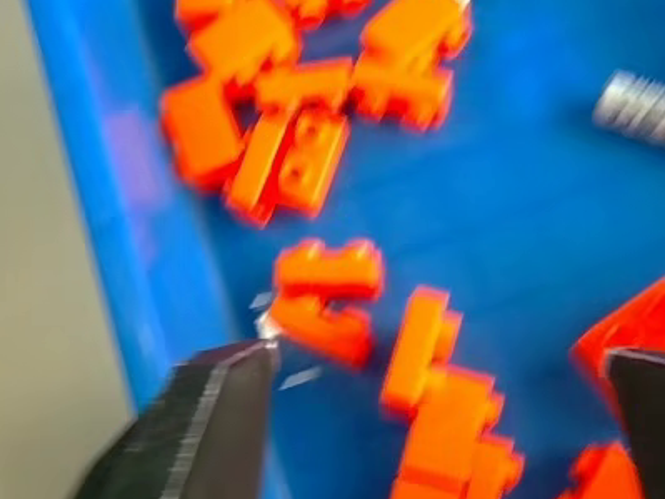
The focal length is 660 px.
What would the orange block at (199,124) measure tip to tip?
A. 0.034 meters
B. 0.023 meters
A
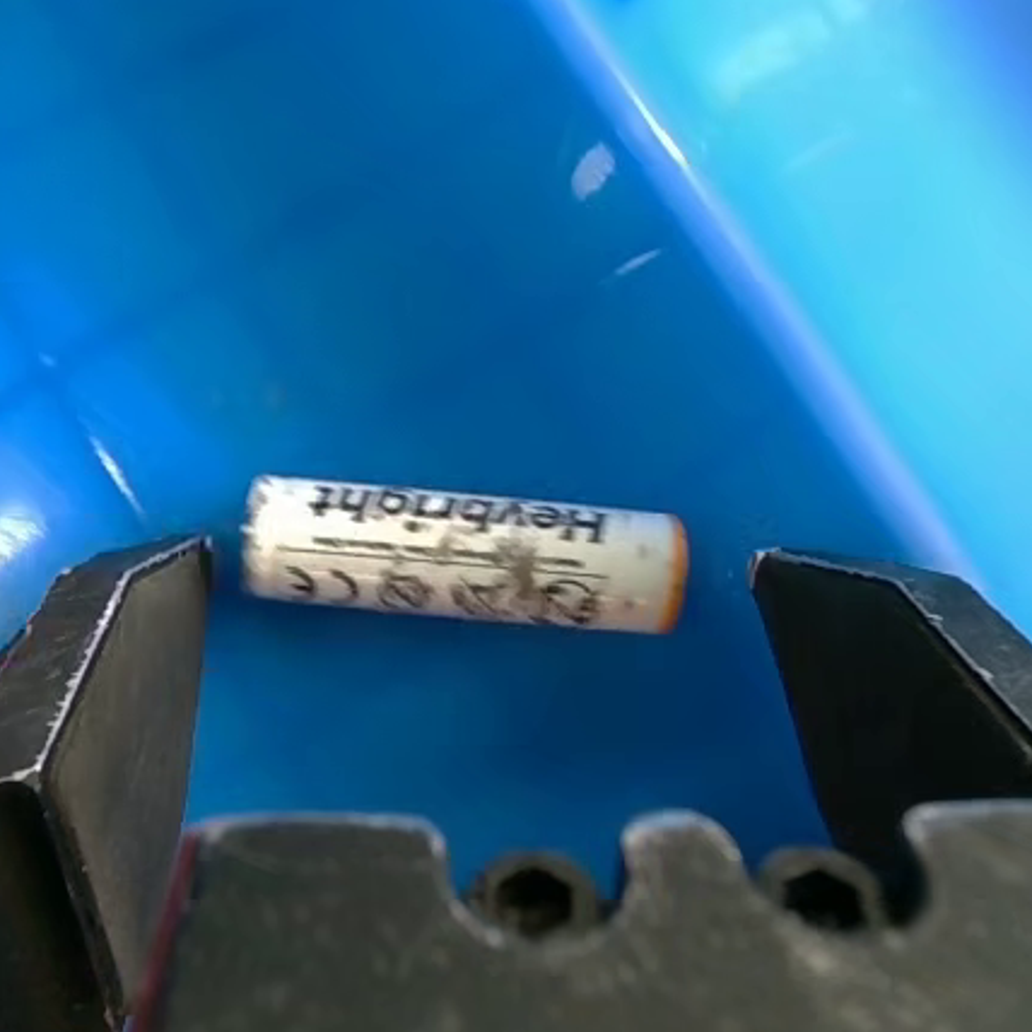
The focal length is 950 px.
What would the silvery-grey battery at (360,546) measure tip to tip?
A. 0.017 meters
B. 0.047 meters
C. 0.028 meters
B
